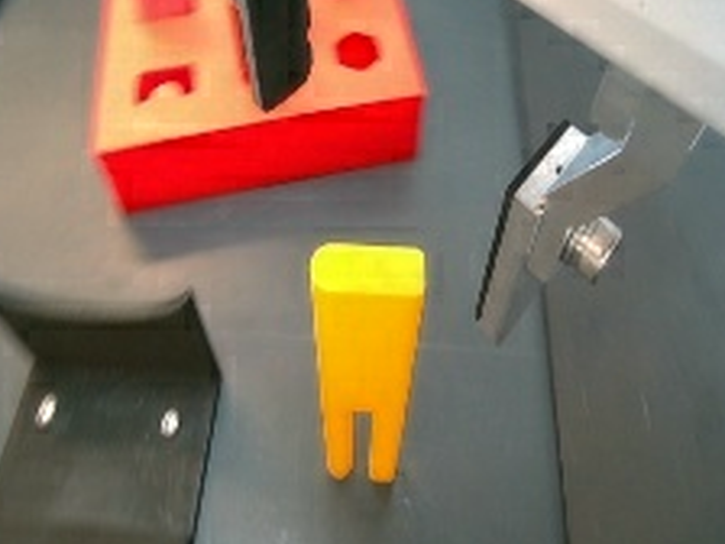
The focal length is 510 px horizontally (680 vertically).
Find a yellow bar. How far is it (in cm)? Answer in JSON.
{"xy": [367, 299], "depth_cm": 17.2}
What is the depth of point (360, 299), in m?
0.17
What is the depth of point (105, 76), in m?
0.37
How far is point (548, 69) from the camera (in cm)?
40.6
